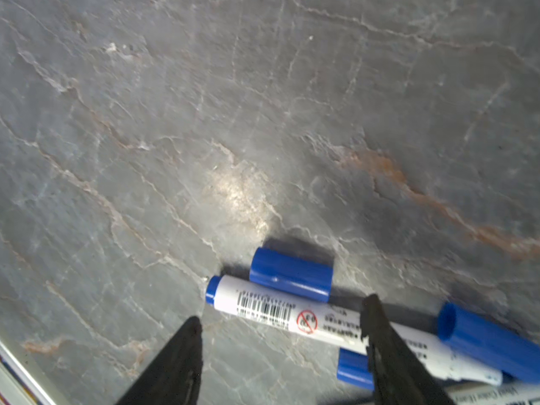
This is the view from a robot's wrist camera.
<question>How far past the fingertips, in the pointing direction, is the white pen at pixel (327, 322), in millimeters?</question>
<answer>Something like 17 millimeters.</answer>
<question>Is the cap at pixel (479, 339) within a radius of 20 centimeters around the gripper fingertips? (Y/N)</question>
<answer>Y</answer>
